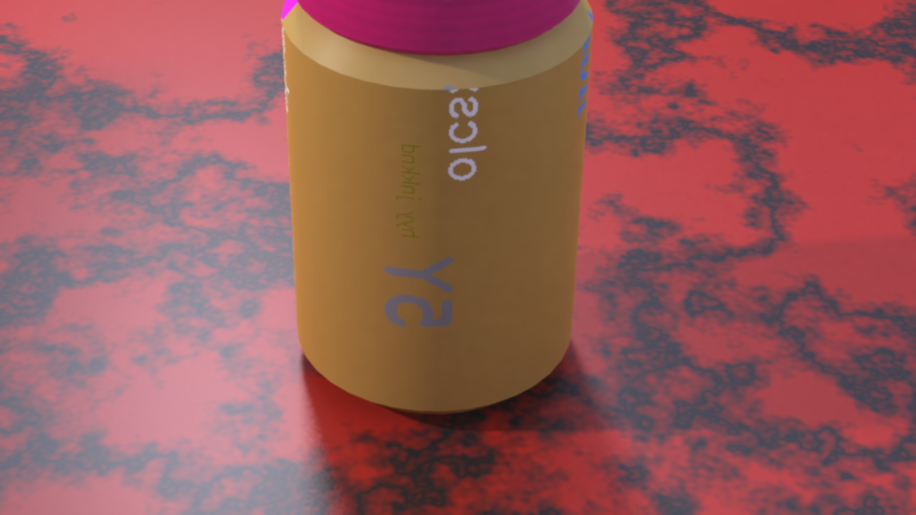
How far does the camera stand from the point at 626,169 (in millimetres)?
469

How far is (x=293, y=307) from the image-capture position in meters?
0.414

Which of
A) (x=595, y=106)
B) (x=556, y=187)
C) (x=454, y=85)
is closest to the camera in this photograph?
(x=454, y=85)

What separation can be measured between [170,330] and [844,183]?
19.0cm

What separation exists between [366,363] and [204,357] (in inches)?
1.90

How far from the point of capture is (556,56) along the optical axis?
336mm

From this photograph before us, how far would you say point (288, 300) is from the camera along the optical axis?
0.416 metres

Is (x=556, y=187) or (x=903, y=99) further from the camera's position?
(x=903, y=99)

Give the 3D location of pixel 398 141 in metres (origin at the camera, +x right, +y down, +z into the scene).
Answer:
(-0.012, -0.023, 0.334)

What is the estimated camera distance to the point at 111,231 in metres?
0.440

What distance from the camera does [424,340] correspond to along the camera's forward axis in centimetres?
36.2

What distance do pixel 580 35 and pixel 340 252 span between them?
0.224 ft

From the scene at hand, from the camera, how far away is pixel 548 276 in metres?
0.367

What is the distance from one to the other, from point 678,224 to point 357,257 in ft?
0.401

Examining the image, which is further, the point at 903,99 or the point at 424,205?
the point at 903,99

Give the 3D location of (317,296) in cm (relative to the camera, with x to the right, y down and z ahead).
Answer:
(-3.1, 0.9, 37.1)

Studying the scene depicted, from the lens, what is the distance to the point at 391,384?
0.371 m

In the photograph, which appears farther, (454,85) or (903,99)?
(903,99)

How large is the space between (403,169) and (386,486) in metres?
0.072

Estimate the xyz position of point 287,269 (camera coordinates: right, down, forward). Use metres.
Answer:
(-0.044, 0.003, 0.427)

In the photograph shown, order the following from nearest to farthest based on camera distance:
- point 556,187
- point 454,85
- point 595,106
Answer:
1. point 454,85
2. point 556,187
3. point 595,106

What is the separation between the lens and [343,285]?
36.2cm
